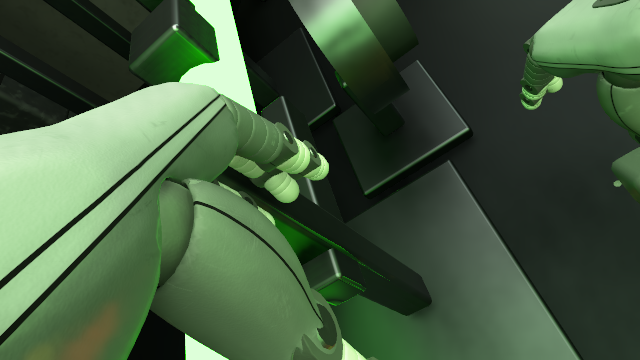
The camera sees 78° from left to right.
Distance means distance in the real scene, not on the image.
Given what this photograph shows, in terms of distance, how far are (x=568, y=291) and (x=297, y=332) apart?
37.1cm

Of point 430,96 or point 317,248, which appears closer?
point 317,248

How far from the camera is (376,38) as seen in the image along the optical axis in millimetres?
346

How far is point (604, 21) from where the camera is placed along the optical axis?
0.611 feet

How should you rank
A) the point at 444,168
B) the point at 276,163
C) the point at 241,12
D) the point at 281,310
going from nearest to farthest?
1. the point at 281,310
2. the point at 276,163
3. the point at 444,168
4. the point at 241,12

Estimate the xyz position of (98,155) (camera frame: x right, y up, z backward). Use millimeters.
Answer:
(-36, 4, -64)

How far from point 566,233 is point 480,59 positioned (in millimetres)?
265

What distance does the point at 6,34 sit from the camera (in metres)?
2.046

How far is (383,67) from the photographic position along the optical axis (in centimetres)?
36.4

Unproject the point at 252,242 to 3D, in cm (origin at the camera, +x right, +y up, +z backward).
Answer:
(-1.4, -1.3, -8.0)

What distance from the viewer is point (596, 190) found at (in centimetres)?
38.9

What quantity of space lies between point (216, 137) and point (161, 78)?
448 mm

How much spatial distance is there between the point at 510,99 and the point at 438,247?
21.0 cm

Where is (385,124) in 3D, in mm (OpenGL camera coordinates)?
(87, 74, -523)

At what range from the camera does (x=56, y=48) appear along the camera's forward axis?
7.085 feet

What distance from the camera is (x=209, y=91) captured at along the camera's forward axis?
0.382 feet

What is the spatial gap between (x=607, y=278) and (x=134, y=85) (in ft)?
8.546

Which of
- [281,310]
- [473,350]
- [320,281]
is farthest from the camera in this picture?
[473,350]

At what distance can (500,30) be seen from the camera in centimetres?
53.9

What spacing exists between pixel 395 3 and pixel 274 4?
661 millimetres

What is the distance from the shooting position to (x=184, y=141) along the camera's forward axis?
8.9cm

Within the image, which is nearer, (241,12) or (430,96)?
(430,96)
